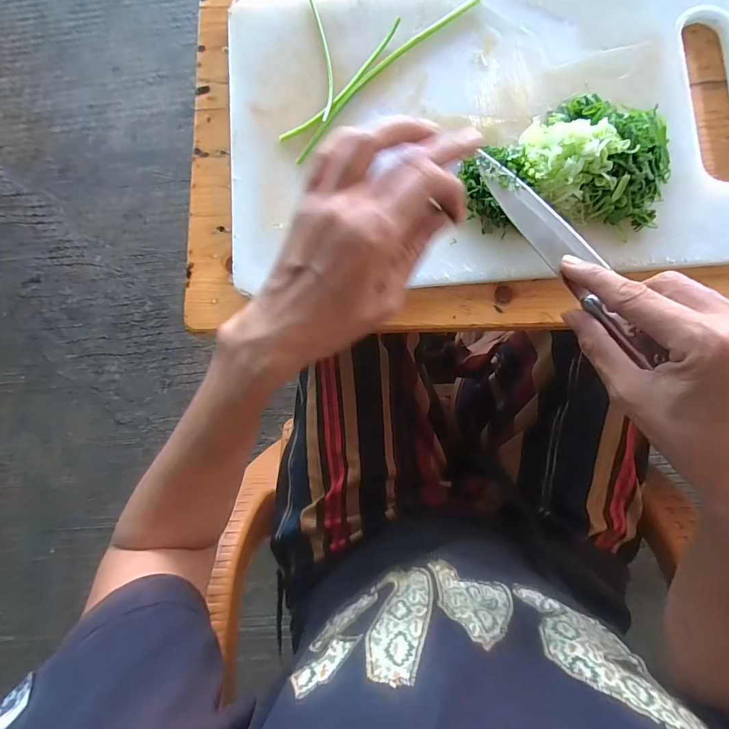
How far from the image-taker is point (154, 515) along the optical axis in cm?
27.0

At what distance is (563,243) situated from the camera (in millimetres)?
231

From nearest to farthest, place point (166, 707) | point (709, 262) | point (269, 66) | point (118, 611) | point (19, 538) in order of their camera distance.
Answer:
point (166, 707), point (118, 611), point (709, 262), point (269, 66), point (19, 538)

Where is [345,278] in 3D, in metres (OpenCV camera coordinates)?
(-0.009, -0.043, 0.194)

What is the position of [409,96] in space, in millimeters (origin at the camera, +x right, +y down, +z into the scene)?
(34, -204, 293)

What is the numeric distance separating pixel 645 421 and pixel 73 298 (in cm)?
116.4

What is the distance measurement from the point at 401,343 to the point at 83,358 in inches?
34.82

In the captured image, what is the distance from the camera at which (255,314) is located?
21.8cm

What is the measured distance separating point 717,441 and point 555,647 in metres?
0.145

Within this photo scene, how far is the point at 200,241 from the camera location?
0.317 metres

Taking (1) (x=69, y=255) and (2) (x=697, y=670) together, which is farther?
(1) (x=69, y=255)

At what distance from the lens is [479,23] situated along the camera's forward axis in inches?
11.31

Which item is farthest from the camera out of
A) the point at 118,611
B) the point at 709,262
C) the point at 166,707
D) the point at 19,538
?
the point at 19,538

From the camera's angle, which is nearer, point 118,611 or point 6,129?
point 118,611

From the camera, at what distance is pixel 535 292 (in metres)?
0.283

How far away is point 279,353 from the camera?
211 millimetres

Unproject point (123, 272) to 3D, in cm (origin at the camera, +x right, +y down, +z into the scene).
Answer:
(-56.6, -22.0, 96.1)

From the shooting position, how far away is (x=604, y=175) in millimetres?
252

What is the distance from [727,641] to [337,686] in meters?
0.215

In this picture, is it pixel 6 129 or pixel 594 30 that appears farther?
pixel 6 129

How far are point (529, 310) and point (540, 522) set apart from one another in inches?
10.43

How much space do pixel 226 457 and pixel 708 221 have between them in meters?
0.364

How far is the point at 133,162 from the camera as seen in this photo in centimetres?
97.6
